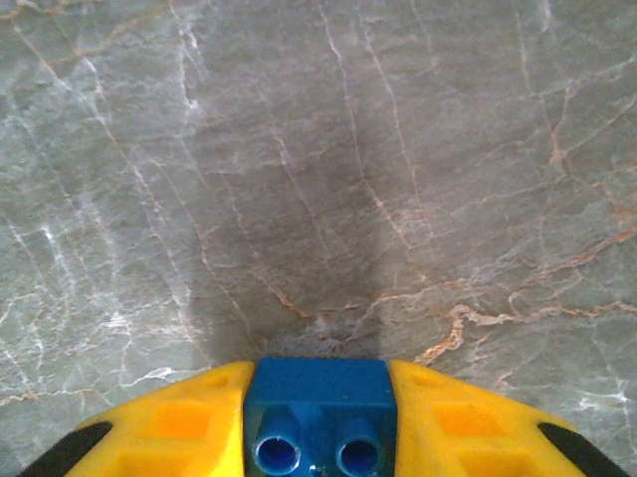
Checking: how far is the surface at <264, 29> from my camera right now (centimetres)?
It's 8.5cm away.
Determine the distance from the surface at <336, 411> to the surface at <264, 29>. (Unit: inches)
Roughly 3.2in.
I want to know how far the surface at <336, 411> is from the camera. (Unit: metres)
0.076m from the camera.
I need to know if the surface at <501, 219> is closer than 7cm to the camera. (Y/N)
N.
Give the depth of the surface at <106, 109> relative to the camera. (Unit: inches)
Maybe 3.5in.
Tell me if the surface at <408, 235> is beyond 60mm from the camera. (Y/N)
Y.
